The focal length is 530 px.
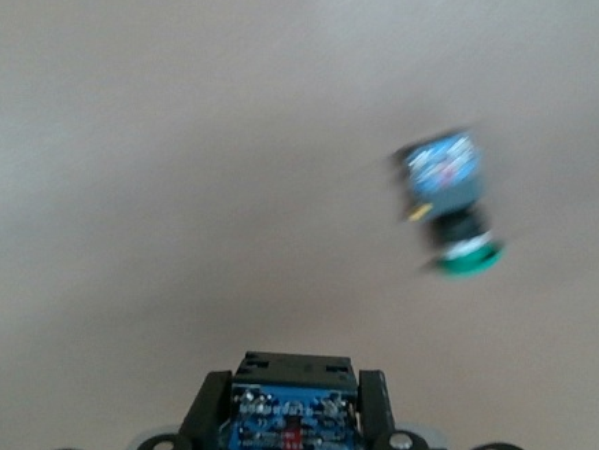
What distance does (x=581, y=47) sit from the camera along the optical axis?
0.932ft

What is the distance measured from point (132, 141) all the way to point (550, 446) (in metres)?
0.343

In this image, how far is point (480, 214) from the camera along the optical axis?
0.310m

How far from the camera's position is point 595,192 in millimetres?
308

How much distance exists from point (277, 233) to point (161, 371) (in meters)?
0.125

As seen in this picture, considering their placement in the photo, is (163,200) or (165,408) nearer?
(163,200)

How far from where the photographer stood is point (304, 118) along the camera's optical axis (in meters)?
0.305

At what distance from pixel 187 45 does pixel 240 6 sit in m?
0.037

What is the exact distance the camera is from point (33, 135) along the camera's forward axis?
31.7 centimetres

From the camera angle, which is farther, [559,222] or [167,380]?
[167,380]

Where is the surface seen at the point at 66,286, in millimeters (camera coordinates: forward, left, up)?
(345, 147, -38)

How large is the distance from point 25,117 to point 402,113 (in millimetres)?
219

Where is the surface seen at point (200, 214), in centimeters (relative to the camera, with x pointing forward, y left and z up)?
(32.6, 6.0, 0.7)

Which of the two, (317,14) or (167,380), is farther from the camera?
(167,380)

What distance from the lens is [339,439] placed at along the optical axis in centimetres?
13.9

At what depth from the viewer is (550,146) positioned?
0.301 m

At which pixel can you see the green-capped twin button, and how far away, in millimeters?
(450, 210), 292 millimeters

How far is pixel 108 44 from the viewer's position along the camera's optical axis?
29.9 centimetres
